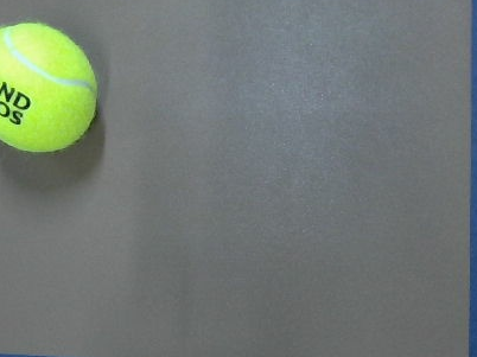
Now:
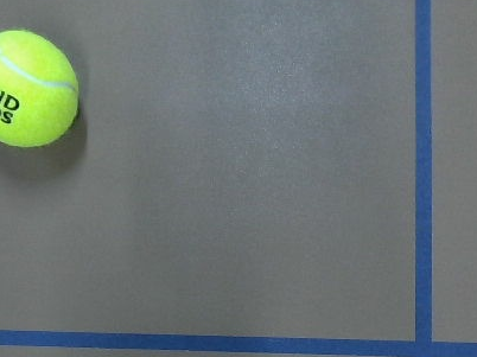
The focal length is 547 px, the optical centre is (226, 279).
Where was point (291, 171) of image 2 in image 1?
[329, 184]
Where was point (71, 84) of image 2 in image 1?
[89, 83]
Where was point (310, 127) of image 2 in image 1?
[351, 136]
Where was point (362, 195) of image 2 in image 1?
[409, 212]
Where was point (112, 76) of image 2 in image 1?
[134, 78]
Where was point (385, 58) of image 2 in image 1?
[436, 62]
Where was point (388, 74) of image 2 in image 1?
[440, 79]
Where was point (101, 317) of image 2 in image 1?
[113, 342]
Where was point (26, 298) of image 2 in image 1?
[32, 318]
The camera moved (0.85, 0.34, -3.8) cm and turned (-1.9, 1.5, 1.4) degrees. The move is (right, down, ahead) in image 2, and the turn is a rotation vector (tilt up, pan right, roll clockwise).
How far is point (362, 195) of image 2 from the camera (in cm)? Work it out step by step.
In image 1: (409, 212)
Lens distortion: small
With the camera's turn undone = (409, 212) rotated by (1.9, -1.5, -1.4) degrees = (392, 190)
Shift in x = 392 - 362 = 30 px
Pixels from centre = 392 - 226 = 166 px
Depth = (focal length * move right - pixels from centre * move ahead) / shift = (547 * 0.85 - 166 * (-3.8)) / 30 = (464.95 - (-630.8)) / 30 = 1095.75 / 30 = 36.5 cm
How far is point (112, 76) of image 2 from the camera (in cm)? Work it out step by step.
In image 1: (134, 78)
Lens distortion: small
With the camera's turn undone = (134, 78) rotated by (1.9, -1.5, -1.4) degrees = (113, 59)
Shift in y = 59 - 76 = -17 px
Pixels from centre = 59 - 279 = -220 px
Depth = (focal length * move down - pixels from centre * move ahead) / shift = (547 * 0.34 - (-220) * (-3.8)) / (-17) = (185.98 - 836) / (-17) = -650.02 / (-17) = 38.2 cm
